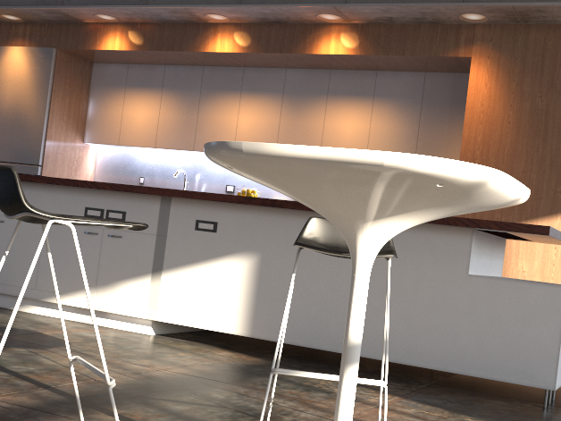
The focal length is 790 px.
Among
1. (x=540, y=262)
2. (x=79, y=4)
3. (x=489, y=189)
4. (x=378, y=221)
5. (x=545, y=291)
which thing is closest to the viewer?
(x=489, y=189)

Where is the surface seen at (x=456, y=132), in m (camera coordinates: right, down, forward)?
(1.59, -0.71, 7.11)

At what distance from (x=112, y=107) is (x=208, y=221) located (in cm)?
427

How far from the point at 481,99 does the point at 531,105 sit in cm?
41

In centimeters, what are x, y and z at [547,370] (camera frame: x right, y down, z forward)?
(140, 84, 404)

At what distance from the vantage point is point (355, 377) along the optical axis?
2181 mm

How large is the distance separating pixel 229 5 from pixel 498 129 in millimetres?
2602

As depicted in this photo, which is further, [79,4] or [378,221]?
[79,4]

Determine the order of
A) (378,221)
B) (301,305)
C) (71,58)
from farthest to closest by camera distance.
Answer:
1. (71,58)
2. (301,305)
3. (378,221)

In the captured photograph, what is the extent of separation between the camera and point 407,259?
445 centimetres

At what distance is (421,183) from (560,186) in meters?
4.67

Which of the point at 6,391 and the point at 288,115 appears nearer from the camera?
the point at 6,391

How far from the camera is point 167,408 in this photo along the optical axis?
3.17m

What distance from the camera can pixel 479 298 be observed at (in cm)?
424

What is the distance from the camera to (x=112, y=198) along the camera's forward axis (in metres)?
5.45

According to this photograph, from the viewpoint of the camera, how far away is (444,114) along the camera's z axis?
7.18 meters

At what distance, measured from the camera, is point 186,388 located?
362cm

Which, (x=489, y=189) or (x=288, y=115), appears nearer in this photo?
(x=489, y=189)

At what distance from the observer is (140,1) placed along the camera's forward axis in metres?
7.56

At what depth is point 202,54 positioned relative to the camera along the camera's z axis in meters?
7.90

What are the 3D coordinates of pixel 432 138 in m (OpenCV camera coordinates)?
(1.40, -0.66, 7.21)

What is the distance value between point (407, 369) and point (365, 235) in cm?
302

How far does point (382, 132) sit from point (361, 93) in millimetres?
451
